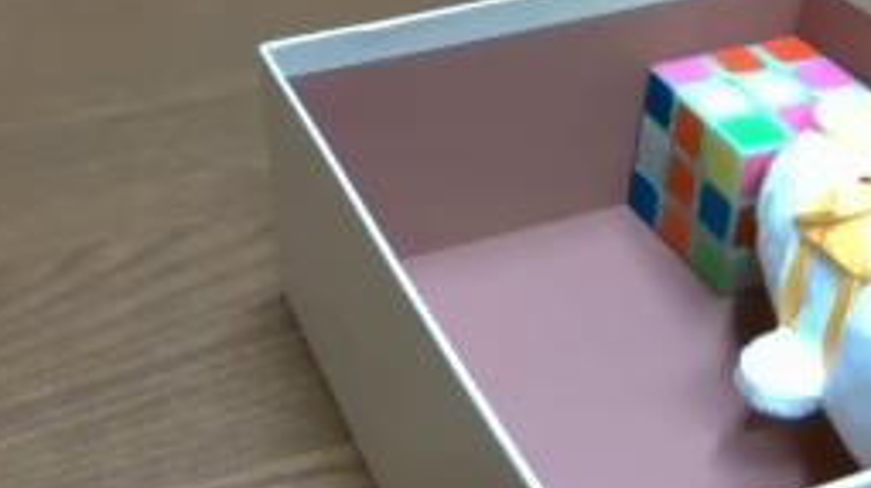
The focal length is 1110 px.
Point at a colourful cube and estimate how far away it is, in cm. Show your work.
Pixel: (729, 107)
Edges: (665, 240), (788, 39)
Size in the image = sqrt((788 - 665)^2 + (240 - 39)^2) = 236 px
True size ≈ 7.6 cm
Distance = focal length * true size / size in the image = 1110 * 7.6 / 236 = 35.7 cm
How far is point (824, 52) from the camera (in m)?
0.355
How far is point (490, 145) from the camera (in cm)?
35.8
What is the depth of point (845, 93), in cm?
33.4
